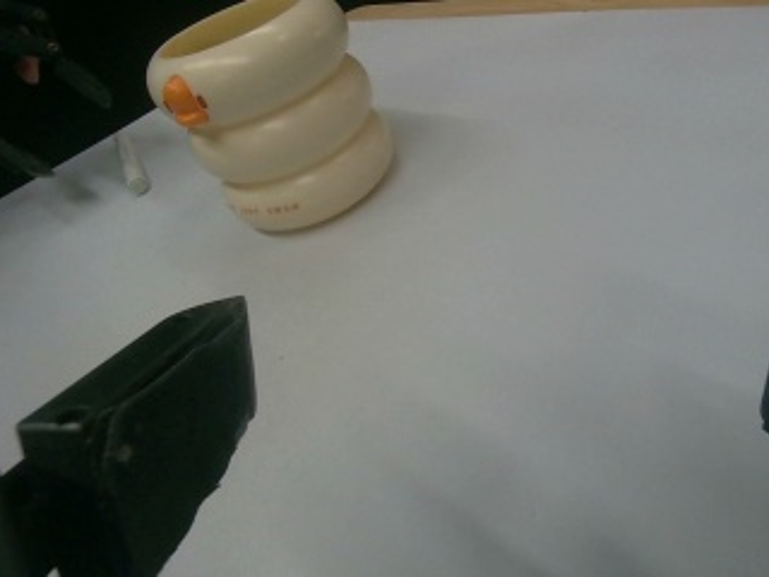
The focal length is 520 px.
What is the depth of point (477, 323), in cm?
20.5
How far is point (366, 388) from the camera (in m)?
0.198
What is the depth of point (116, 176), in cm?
43.6
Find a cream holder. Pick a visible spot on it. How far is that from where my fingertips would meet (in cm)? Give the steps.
Where the fingertips would meet: at (494, 318), depth ≈ 11.2 cm
Cream holder: at (258, 82), depth ≈ 22.9 cm
Forward = object depth − fingertip depth = 22.9 − 11.2 = 11.7 cm
Right of the fingertips ≈ -9.5 cm
Down from the fingertips ≈ -9.7 cm
Total distance = √(forward² + right² + down²) = √(11.7² + (-9.5)² + (-9.7)²) = 17.9 cm
